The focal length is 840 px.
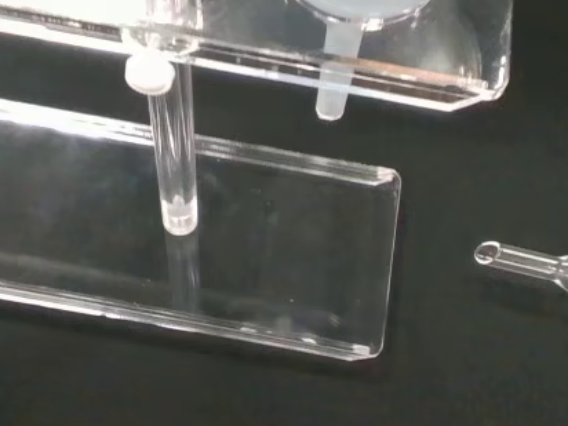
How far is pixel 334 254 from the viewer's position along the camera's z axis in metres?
0.389

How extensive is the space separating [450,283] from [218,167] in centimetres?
12.2

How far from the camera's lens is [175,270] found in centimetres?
37.9

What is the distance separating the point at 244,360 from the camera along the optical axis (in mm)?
363

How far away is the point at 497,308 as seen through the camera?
383mm

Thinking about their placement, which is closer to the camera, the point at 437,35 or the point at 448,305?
the point at 437,35

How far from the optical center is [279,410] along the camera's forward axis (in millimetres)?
355

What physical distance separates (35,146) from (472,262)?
21.4cm

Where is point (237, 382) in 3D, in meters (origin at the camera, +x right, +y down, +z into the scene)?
(-0.019, 0.072, 0.359)

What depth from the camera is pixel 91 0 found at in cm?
21.9

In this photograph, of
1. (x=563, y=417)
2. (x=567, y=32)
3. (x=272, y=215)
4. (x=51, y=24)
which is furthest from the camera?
(x=567, y=32)

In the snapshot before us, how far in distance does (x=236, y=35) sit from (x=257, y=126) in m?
0.205

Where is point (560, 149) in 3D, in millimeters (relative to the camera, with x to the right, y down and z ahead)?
(140, -32, 426)

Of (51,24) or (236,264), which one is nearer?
(51,24)

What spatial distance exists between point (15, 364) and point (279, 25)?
0.685 ft

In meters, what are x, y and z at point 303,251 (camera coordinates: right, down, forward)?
(0.009, 0.018, 0.388)

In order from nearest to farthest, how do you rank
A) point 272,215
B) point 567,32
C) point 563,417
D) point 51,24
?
1. point 51,24
2. point 563,417
3. point 272,215
4. point 567,32

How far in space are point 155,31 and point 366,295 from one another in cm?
19.7

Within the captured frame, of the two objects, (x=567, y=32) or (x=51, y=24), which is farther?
(x=567, y=32)

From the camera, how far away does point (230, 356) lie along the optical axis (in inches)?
14.33

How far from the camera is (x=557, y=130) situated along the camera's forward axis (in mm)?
432

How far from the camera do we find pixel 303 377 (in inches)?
14.25

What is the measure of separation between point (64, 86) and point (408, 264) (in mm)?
192
